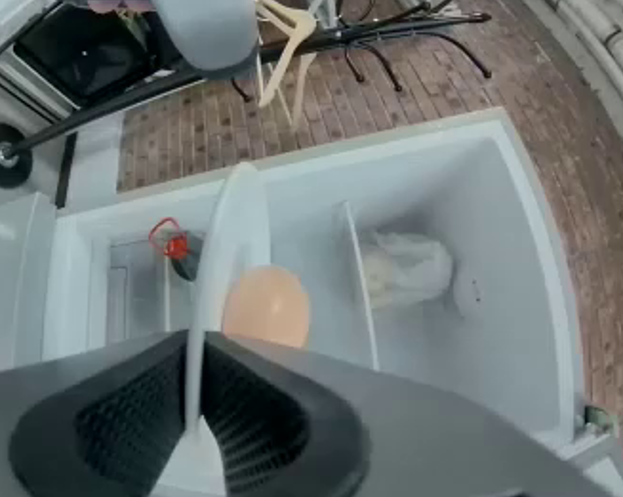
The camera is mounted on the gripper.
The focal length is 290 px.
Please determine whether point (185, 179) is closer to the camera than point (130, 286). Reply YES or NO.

YES

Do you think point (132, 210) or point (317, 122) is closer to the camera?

Point (132, 210)

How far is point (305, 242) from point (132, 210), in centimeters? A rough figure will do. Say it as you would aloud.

Fifty-one centimetres

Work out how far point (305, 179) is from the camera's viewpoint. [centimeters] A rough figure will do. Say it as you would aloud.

Forty-four centimetres

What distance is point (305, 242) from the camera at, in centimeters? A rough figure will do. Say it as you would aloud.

Eighty-four centimetres

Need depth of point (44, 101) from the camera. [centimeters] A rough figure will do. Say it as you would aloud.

Seventy-eight centimetres

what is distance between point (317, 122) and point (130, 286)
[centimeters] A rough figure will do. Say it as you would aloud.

Ninety-two centimetres

